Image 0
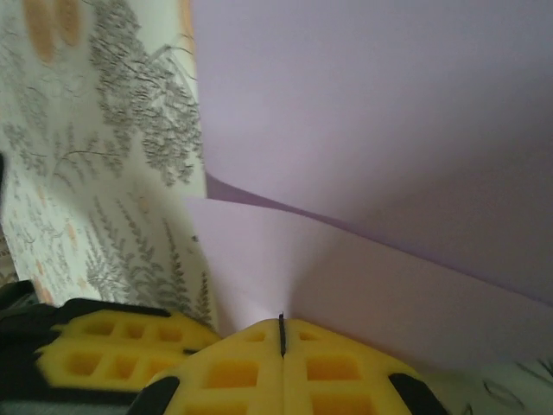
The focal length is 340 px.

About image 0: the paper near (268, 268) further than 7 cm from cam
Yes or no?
yes
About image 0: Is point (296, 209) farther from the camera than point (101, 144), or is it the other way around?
point (101, 144)
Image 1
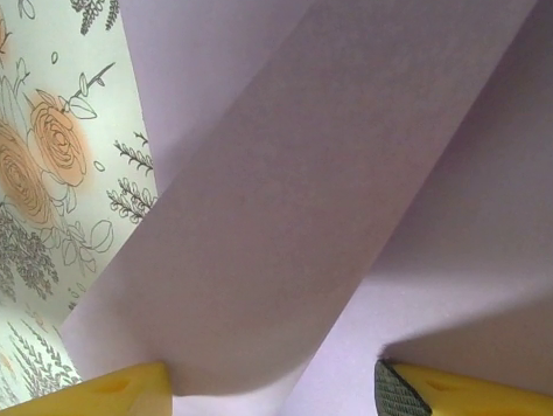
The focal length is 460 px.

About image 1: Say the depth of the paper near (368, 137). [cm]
6 cm
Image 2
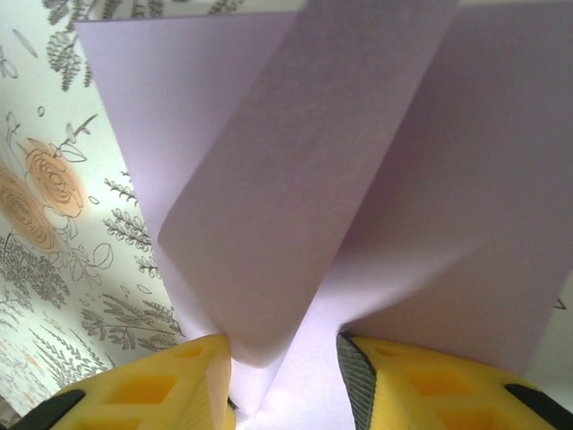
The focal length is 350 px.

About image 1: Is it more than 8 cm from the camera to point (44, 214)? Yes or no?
yes
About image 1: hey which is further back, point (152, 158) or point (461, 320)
point (152, 158)
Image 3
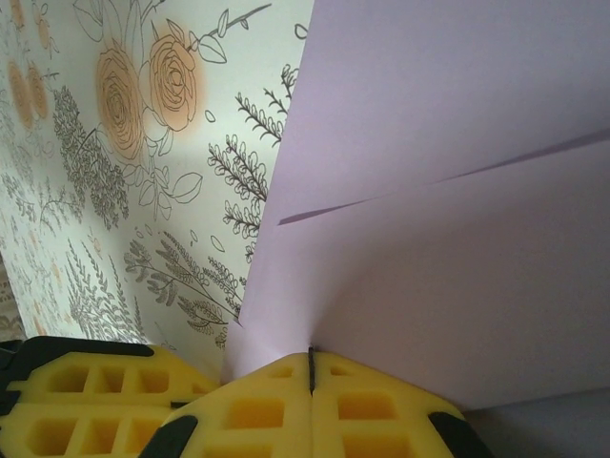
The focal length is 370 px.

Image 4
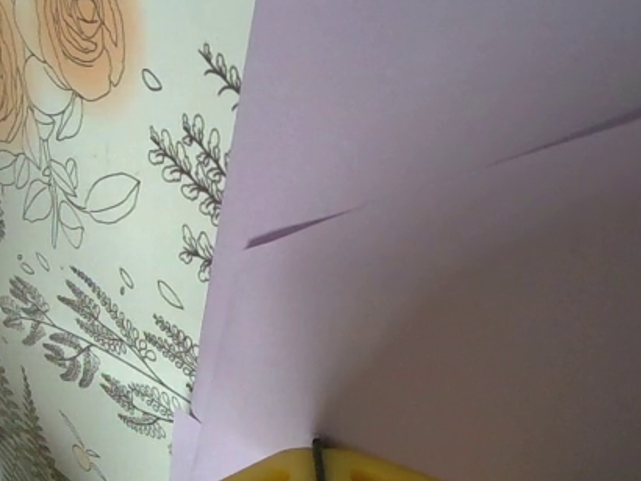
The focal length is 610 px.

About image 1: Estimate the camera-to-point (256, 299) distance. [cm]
8 cm
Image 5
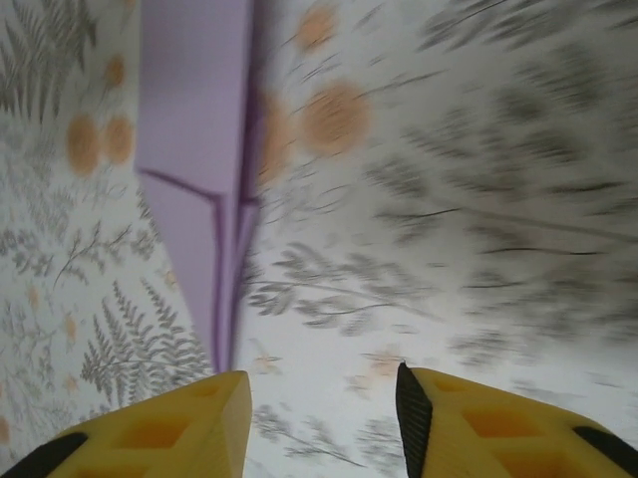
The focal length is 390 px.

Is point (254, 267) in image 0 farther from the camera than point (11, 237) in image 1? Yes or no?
no
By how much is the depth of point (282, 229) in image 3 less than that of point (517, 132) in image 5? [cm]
3 cm
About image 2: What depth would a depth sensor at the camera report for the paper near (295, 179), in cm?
7 cm
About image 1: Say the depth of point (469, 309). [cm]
7 cm
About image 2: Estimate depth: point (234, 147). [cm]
7 cm
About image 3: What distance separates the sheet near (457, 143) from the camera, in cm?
6 cm
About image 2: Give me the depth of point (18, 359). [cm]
32 cm
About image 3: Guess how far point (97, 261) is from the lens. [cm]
20 cm
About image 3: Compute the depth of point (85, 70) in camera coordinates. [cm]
15 cm
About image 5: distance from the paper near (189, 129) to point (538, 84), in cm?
16 cm
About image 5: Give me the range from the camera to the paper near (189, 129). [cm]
20 cm
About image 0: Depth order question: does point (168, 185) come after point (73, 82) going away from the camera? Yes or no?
no
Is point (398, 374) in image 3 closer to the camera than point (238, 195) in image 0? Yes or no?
yes
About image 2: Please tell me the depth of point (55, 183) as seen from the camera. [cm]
12 cm
